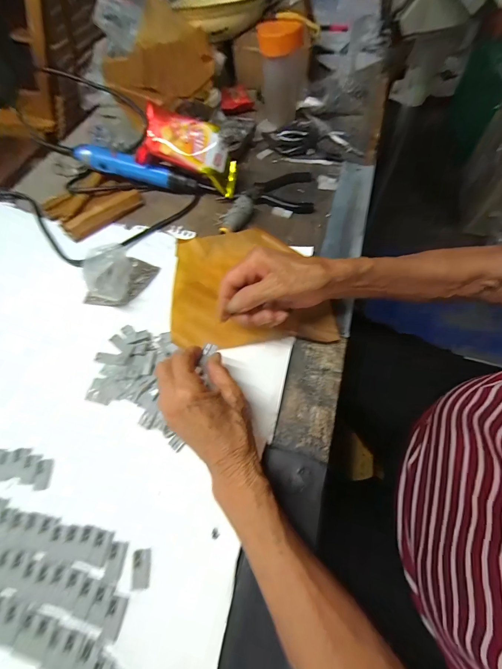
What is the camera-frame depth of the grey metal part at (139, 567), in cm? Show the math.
Opposite edges: (142, 549), (140, 590)
Real span across the view: about 3.5 cm
Apparent span = sqrt((142 - 140)^2 + (590 - 549)^2) = 41 px
Focal length: about 290 px
Depth = focal length * real span / apparent span = 290 * 3.5 / 41 = 24.8 cm
